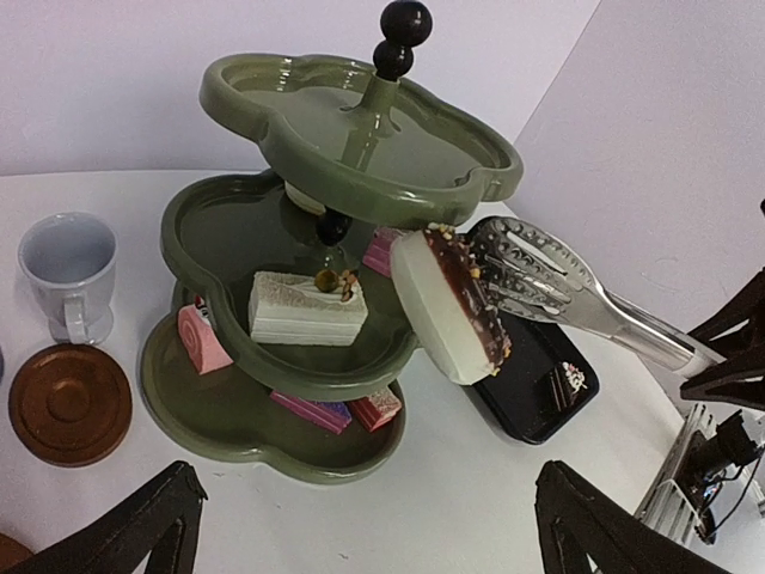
**Question:** Compared with the pink roll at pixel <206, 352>, is the olive-green three-tier stand at pixel <347, 130> on the right or the left in the picture?
**Answer:** right

**Question:** Which side of the image would the pink roll move toward on its way to the white slice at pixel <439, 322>, the left or the right?
**Answer:** right

**Question:** If a person carried the white slice to the olive-green three-tier stand at pixel <347, 130>, would they be moving it farther from the camera or closer to the camera?
**Answer:** farther

